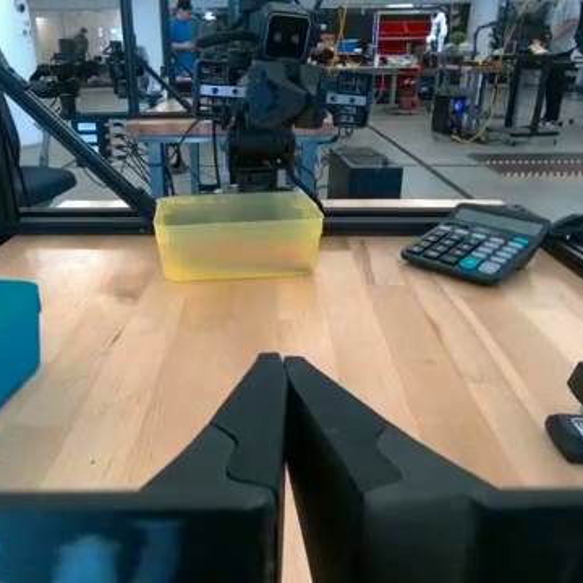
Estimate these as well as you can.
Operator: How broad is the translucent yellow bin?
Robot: It's about 18.3 cm across.
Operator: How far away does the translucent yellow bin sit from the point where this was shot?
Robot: Depth: 57.6 cm.
